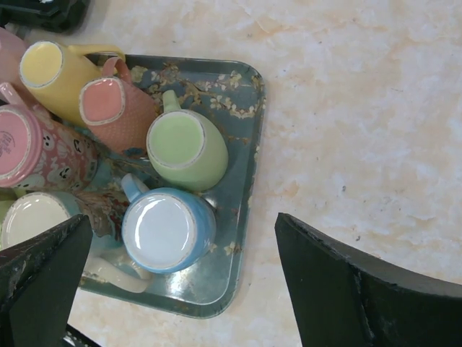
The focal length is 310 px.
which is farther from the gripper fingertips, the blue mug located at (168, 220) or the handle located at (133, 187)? The handle.
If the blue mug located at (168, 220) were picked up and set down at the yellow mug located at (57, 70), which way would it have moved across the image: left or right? Left.
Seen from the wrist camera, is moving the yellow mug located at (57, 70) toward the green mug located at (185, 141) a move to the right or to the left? Right.
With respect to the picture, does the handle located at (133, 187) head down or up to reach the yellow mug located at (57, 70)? Up.
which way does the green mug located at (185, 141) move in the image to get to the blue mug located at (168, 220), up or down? Down.
